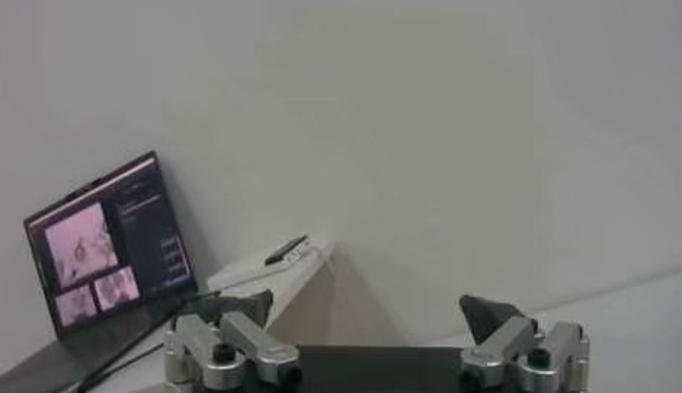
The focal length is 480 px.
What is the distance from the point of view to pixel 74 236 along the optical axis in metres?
0.90

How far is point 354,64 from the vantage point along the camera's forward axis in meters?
0.68

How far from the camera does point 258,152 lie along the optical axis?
0.76 meters

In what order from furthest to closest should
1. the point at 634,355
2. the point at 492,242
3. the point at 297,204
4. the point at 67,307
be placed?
the point at 67,307, the point at 297,204, the point at 492,242, the point at 634,355

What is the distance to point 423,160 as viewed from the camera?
2.224 feet

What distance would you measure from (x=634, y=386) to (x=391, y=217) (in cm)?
36.1

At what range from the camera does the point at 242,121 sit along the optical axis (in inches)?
29.75

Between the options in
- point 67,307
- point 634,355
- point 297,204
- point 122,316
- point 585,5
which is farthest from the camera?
point 67,307

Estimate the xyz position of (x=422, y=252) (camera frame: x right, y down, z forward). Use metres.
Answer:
(0.121, 0.082, 0.710)

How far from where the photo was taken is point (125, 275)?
861 mm

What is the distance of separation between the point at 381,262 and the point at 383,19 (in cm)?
35.4

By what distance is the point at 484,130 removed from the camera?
642 millimetres

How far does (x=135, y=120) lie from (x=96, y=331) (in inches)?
14.40

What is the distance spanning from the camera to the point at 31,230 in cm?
94.7

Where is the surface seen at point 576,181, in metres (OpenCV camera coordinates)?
(0.309, -0.020, 0.620)

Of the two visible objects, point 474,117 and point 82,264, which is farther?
point 82,264

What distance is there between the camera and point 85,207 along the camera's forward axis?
0.89 meters

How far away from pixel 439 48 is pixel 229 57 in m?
0.32

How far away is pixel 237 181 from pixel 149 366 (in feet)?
1.09

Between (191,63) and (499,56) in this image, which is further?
(191,63)

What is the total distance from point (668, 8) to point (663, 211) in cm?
24.7

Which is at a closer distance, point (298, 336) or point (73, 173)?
point (298, 336)

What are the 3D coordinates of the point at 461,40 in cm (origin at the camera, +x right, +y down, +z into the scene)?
(16.0, -20.7, 62.5)
